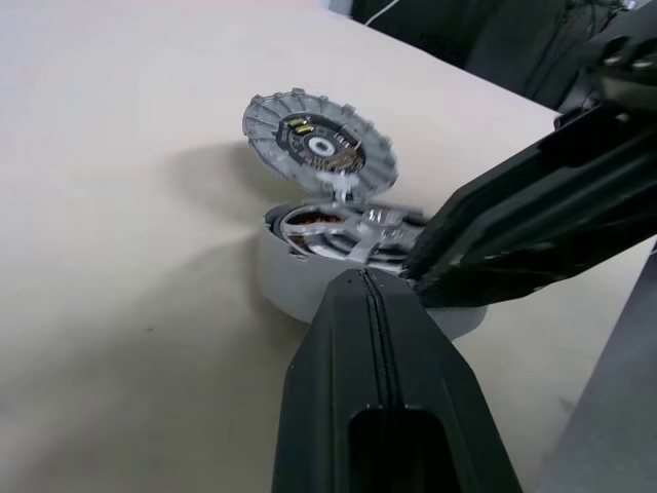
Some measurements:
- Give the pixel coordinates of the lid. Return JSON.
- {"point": [320, 144]}
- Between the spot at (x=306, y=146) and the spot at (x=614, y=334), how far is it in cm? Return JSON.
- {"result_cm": 18.9}
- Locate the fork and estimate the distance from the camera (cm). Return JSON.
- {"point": null, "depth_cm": null}
